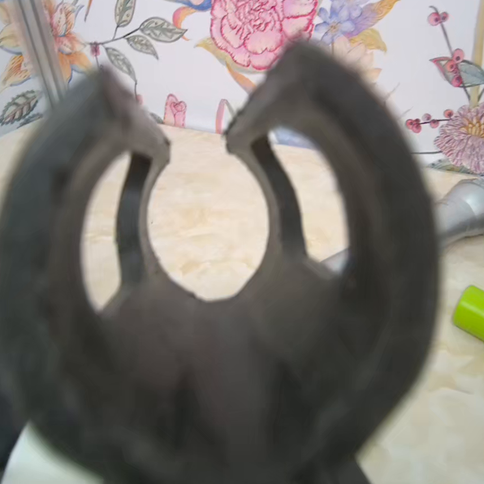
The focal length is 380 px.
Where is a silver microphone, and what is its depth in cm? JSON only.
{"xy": [475, 206], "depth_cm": 33.6}
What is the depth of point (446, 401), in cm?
24.0
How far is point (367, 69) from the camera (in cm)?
48.2
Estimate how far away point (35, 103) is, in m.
0.740
